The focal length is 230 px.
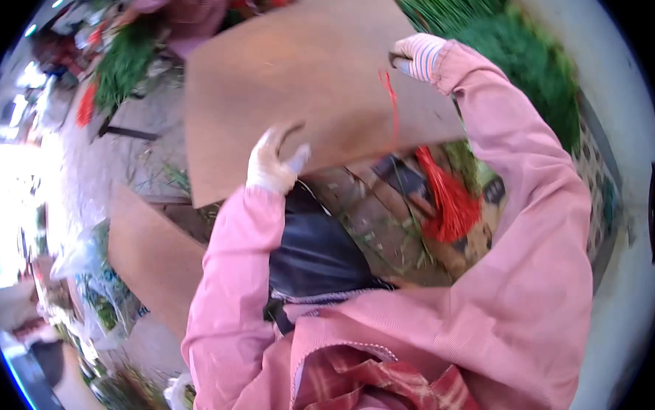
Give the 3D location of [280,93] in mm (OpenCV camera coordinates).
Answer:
(-93, -227, 416)

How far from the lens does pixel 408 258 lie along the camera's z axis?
0.799 meters

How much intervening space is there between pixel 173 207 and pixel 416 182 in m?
1.000

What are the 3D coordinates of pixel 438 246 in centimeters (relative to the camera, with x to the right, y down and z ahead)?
(41.7, 15.2, 76.3)

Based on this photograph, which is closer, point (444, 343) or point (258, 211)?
point (444, 343)

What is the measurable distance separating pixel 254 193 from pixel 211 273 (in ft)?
0.406

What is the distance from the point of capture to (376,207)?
813mm

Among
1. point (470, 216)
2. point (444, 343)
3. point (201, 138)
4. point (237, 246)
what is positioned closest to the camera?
point (444, 343)

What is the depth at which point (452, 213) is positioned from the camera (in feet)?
2.336

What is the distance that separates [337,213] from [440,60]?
2.150 feet

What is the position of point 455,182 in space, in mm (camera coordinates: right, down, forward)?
(475, -86, 743)

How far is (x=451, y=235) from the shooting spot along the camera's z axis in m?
0.703

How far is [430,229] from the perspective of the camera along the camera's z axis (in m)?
0.762

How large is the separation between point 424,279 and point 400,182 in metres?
0.387

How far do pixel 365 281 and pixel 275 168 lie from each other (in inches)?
10.54

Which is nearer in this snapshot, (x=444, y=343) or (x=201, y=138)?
(x=444, y=343)

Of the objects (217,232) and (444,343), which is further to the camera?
(217,232)

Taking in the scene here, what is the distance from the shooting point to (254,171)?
0.984 ft

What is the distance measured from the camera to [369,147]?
0.393 metres

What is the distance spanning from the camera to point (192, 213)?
1.016 meters

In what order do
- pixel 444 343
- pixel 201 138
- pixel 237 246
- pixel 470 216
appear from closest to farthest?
1. pixel 444 343
2. pixel 237 246
3. pixel 201 138
4. pixel 470 216

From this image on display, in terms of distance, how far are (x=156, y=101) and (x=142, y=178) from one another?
47.9cm

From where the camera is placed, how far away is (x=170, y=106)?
0.966 m
